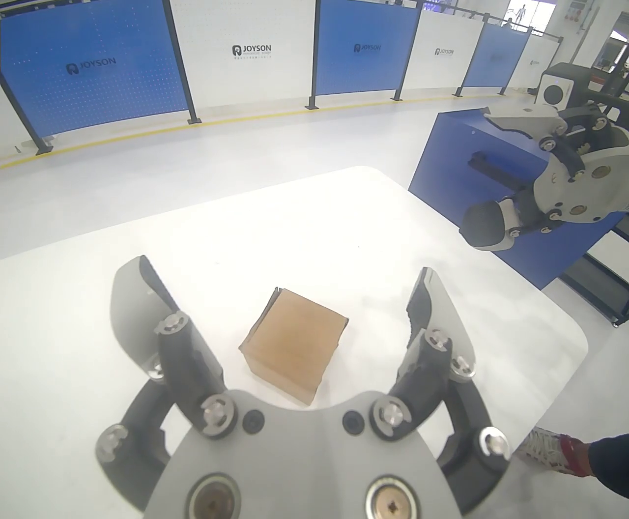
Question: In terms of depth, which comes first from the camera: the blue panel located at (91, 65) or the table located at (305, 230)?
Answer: the table

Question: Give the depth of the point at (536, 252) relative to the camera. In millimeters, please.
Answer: about 435 mm

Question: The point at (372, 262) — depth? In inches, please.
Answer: about 16.4 in

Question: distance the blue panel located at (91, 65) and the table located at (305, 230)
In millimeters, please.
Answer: about 2841 mm

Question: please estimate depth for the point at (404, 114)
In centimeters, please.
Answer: about 303.7 cm

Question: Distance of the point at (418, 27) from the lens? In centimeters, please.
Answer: about 274.1 cm

